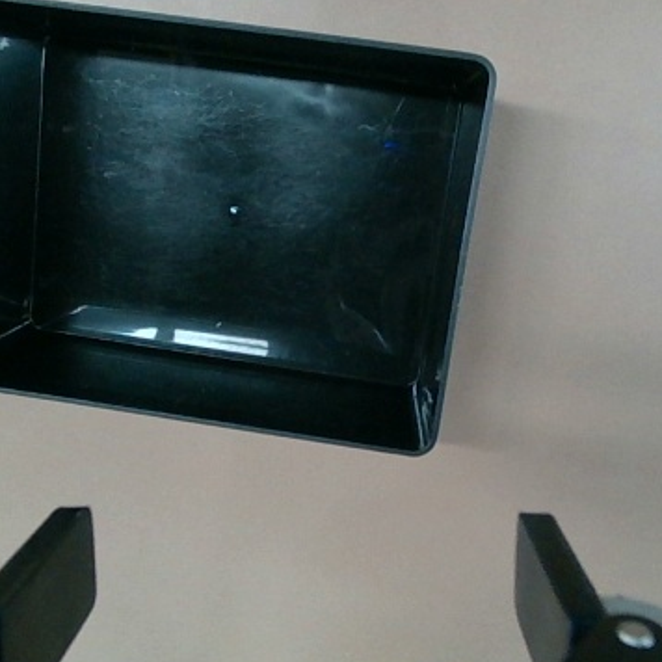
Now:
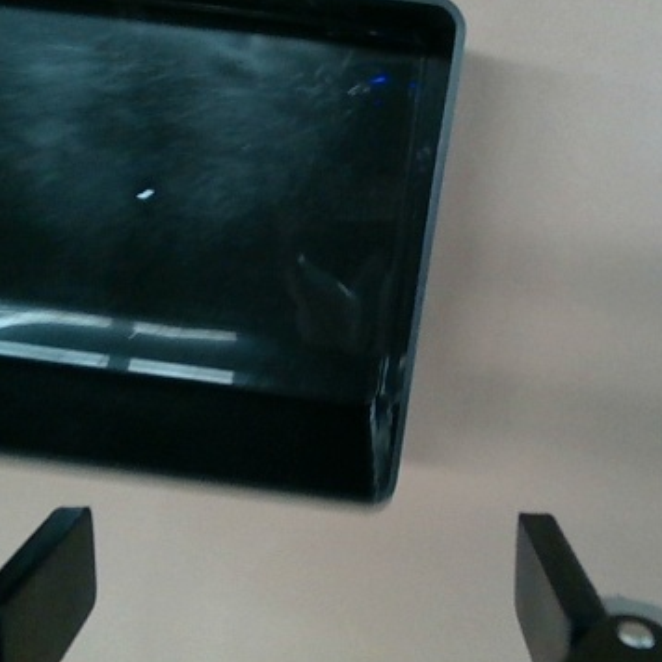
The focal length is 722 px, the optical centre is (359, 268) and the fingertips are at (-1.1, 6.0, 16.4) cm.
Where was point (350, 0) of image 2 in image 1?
[408, 57]
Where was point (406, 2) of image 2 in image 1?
[453, 59]
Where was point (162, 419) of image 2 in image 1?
[245, 385]
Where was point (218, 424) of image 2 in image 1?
[289, 392]
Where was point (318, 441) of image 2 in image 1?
[371, 408]
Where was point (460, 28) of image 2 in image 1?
[492, 81]
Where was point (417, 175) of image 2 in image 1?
[454, 201]
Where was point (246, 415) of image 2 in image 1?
[310, 387]
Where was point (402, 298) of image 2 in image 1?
[440, 299]
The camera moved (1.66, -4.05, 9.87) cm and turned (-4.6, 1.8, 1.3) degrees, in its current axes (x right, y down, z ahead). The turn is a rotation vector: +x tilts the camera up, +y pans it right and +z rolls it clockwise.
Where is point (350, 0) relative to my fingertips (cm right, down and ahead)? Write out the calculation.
Match in image 1: (408, 57)
Lens distortion: small
With the camera's turn undone = (408, 57) rotated by (4.6, -1.8, -1.3) degrees = (381, -8)
Shift in x = 381 - 350 = 31 px
Pixels from centre = 381 - 359 = 22 px
Depth = (focal length * move right - pixels from centre * move ahead) / shift = (722 * 1.66 - 22 * 9.87) / 31 = (1198.52 - 217.14) / 31 = 981.38 / 31 = 31.7 cm
Right of the camera = (x - centre x) * depth / focal length = (350 - 359) * 31.7 / 722 = -0.4 cm
Down from the camera = (y - centre y) * depth / focal length = (0 - 268) * 31.7 / 722 = -11.8 cm
From the fingertips = (right, down, depth) - fingertips = (-0.4, -11.8, 31.7) - (-1.1, 6.0, 16.4) = (0.7, -17.8, 15.3) cm
Between the fingers? no
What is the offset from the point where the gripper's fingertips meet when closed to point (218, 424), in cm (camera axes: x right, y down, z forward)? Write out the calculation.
Match in image 1: (289, 392)
Lens distortion: small
With the camera's turn undone = (289, 392) rotated by (4.6, -1.8, -1.3) degrees = (269, 335)
Shift in y = 335 - 424 = -89 px
Pixels from centre = 335 - 268 = 67 px
Depth = (focal length * move down - pixels from centre * move ahead) / shift = (722 * (-4.05) - 67 * 9.87) / (-89) = (-2924.1 - 661.29) / (-89) = -3585.39 / (-89) = 40.3 cm
Right of the camera = (x - centre x) * depth / focal length = (218 - 359) * 40.3 / 722 = -7.9 cm
Down from the camera = (y - centre y) * depth / focal length = (424 - 268) * 40.3 / 722 = 8.7 cm
From the fingertips = (right, down, depth) - fingertips = (-7.9, 8.7, 40.3) - (-1.1, 6.0, 16.4) = (-6.8, 2.7, 23.9) cm
Between the fingers? no
